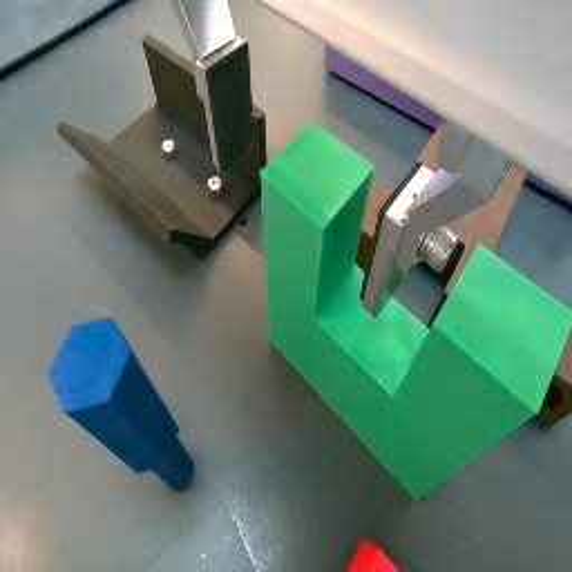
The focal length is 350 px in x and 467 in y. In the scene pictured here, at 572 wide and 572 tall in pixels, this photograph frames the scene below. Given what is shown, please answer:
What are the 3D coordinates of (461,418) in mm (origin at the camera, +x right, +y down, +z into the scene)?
(59, 32, 112)

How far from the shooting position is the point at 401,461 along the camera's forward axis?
0.526 ft

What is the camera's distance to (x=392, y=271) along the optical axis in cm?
12.0

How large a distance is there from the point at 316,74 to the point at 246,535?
28.8 cm

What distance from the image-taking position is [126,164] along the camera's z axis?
0.848ft

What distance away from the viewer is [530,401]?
0.090m

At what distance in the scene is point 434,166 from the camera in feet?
0.741

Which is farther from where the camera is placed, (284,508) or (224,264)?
(224,264)

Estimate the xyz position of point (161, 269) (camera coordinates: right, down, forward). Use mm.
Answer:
(-78, -8, 232)

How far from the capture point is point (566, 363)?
6.59 inches

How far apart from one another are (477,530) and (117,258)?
240 millimetres

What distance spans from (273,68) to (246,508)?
28.5 cm

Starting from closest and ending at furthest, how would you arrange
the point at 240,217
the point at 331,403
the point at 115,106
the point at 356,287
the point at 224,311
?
the point at 356,287 → the point at 331,403 → the point at 224,311 → the point at 240,217 → the point at 115,106

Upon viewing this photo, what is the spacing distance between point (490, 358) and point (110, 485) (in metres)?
0.176

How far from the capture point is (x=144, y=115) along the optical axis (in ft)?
0.955

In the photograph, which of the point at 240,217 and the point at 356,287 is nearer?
the point at 356,287

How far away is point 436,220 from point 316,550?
12.9cm

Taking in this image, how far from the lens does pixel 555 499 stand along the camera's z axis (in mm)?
170

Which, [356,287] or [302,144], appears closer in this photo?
[302,144]

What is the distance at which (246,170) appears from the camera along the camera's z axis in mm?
258

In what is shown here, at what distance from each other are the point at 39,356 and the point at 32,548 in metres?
0.080

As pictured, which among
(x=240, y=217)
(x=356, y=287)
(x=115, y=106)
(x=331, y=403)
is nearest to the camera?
(x=356, y=287)

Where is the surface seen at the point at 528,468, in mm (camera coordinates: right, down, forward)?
(127, 70, 176)
